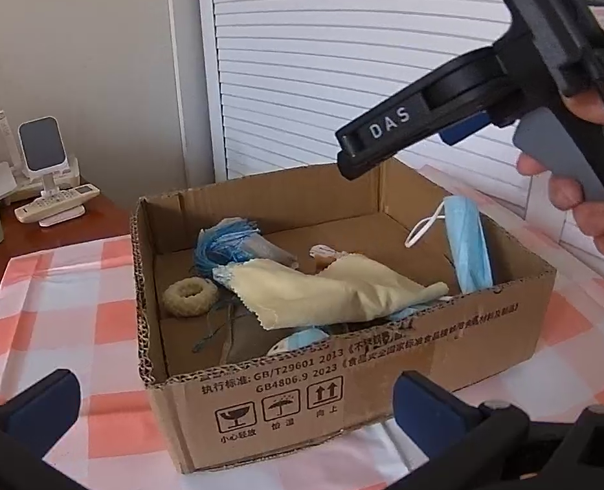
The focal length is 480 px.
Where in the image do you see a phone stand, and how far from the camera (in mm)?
[42, 150], 645 mm

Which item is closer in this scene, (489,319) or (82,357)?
(489,319)

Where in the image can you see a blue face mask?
[469, 247]

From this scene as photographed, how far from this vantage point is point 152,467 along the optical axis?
9.83 inches

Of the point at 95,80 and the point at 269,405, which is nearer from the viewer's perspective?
the point at 269,405

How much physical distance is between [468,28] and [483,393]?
44.9cm

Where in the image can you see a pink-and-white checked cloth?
[35,318]

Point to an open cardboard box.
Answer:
[346, 395]

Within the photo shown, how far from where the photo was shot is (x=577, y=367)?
12.24 inches

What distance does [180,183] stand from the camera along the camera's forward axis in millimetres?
1117

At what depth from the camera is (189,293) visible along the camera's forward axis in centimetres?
36.8

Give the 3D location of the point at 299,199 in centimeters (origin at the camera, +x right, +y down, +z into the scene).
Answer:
(-0.2, -4.4, 47.1)

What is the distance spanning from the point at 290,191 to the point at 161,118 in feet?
2.178

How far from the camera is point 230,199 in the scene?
447mm

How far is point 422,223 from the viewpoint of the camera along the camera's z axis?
1.447 ft

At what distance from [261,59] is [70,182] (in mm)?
419

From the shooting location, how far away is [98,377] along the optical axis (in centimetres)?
31.1

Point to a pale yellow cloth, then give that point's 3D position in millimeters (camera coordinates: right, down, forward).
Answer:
(327, 292), at (16, 29, 297)

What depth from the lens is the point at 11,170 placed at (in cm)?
75.2

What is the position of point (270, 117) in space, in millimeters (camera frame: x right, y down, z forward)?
(-56, -246, 910)

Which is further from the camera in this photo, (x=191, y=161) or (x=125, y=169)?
(x=191, y=161)

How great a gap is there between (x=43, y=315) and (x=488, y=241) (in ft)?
1.202

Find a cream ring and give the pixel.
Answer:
(186, 295)
